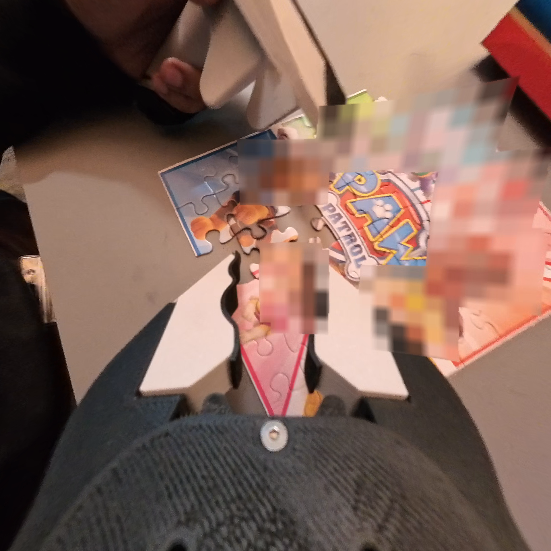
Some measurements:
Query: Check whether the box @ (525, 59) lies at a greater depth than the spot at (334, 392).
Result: Yes.
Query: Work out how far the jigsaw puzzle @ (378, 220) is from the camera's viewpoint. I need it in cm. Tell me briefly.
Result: Approximately 18.1 cm.
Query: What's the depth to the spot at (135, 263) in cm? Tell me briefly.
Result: Depth: 16.8 cm.
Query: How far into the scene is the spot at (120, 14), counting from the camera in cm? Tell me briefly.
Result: Approximately 13.6 cm.
